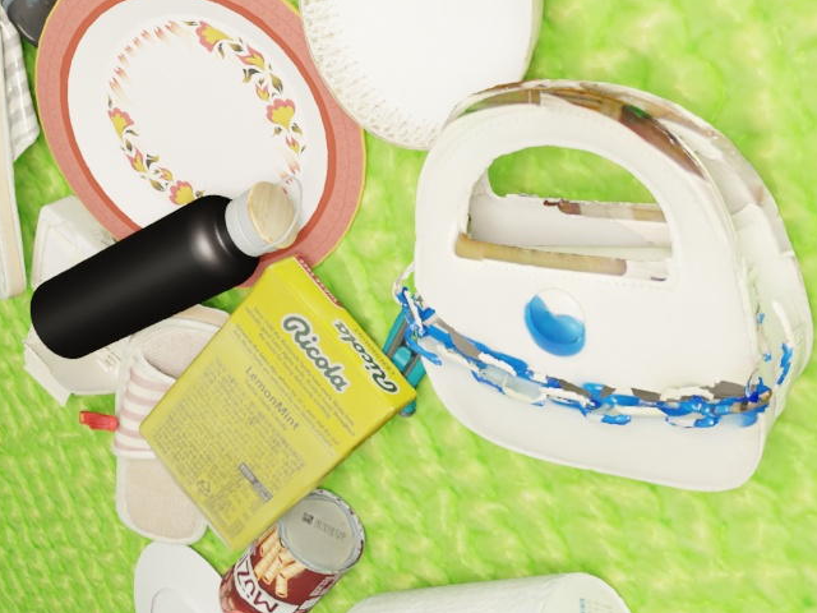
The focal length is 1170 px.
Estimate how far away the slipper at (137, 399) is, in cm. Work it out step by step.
Opposite edges: (199, 305), (176, 545)
True span across the line of sight ≈ 18.5 cm
Apparent span = √((199 − 176)² + (545 − 305)²) = 241 px
Depth = focal length × true span / apparent span = 1170 × 18.5 / 241 = 89.8 cm
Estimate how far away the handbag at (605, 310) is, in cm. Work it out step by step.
Opposite edges: (396, 289), (807, 292)
True span across the line of sight ≈ 19.4 cm
Apparent span = √((807 − 396)² + (292 − 289)²) = 411 px
Depth = focal length × true span / apparent span = 1170 × 19.4 / 411 = 55.2 cm
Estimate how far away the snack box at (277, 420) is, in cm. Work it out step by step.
Opposite edges: (174, 480), (354, 319)
True span across the line of sight ≈ 16.1 cm
Apparent span = √((354 − 174)² + (480 − 319)²) = 241 px
Depth = focal length × true span / apparent span = 1170 × 16.1 / 241 = 78.2 cm
